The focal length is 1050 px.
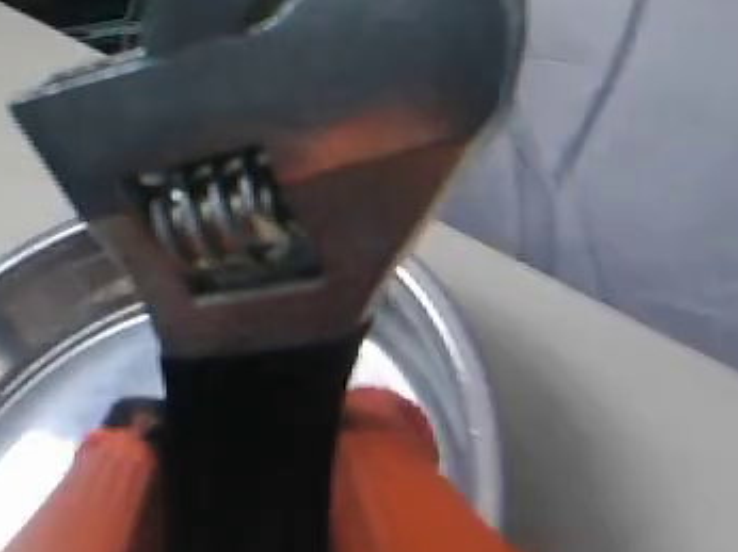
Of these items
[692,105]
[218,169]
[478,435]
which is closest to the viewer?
[218,169]

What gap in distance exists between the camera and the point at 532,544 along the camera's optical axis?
30.0 cm

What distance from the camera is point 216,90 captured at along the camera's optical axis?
0.084 metres

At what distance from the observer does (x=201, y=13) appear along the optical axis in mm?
83

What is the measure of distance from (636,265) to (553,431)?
0.553 ft

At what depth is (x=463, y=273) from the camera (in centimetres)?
36.6

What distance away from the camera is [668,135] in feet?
1.313

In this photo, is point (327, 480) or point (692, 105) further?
point (692, 105)

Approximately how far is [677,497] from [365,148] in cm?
23.7

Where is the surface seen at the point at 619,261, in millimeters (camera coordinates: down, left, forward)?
(-7, -109, 476)

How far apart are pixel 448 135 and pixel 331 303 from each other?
0.021m

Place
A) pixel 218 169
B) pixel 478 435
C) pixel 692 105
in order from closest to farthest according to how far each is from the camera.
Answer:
pixel 218 169, pixel 478 435, pixel 692 105

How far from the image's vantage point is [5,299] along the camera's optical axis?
0.371 metres

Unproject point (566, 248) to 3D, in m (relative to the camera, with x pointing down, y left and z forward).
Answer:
(-0.013, -0.091, 0.502)

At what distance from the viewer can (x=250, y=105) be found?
8.5 cm

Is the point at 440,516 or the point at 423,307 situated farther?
the point at 423,307

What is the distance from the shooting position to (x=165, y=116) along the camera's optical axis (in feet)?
0.282

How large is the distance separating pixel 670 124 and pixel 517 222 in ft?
0.439

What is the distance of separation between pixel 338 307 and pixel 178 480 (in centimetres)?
2.2

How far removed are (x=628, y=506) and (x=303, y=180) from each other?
0.235m

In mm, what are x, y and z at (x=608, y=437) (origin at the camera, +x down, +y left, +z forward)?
(46, -67, 314)

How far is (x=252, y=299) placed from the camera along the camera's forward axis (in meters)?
0.096

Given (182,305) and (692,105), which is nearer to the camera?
(182,305)
